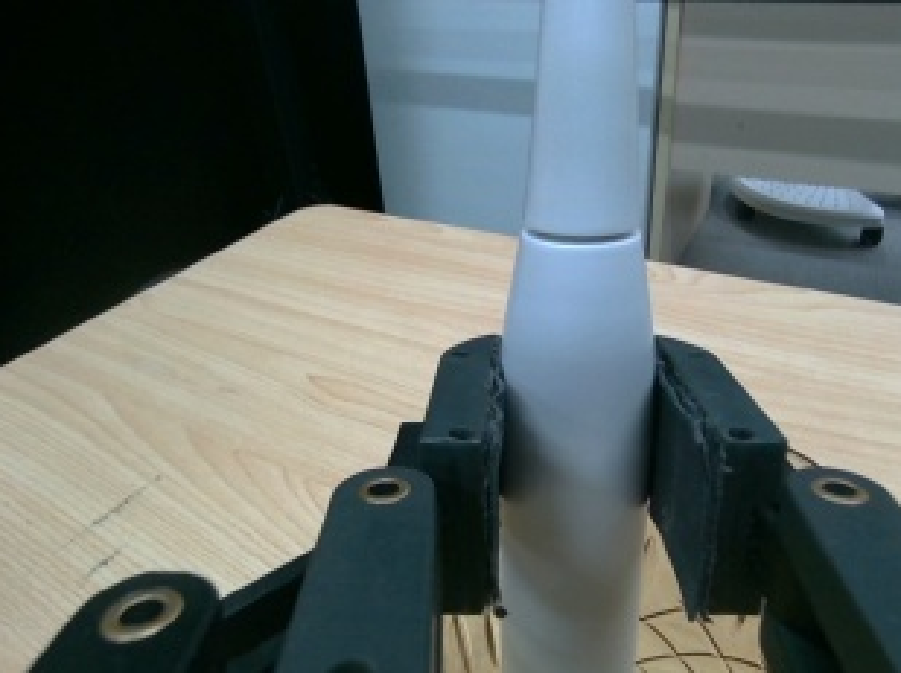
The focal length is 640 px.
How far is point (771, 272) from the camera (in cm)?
164.3
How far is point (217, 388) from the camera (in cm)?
30.8
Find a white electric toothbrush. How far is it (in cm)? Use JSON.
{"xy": [575, 336], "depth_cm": 8.6}
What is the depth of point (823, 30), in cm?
110.8
